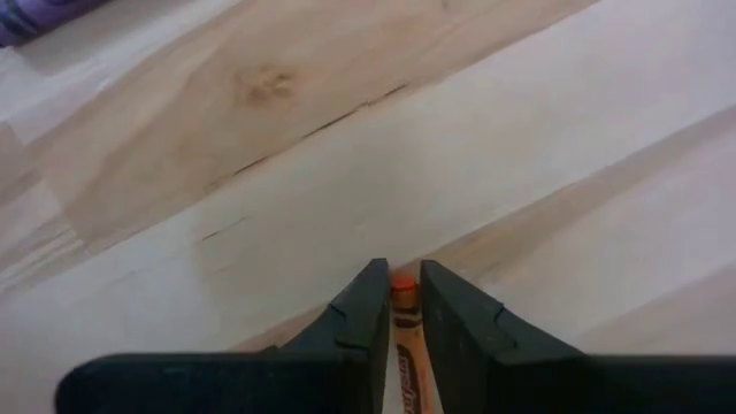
The orange crayon located at x=403, y=301 has a depth from the camera of 10.7cm.
The camera is separated from the table located at x=231, y=173 by 10.5cm.
Pixel x=569, y=220 has a depth from the camera of 11.2cm.
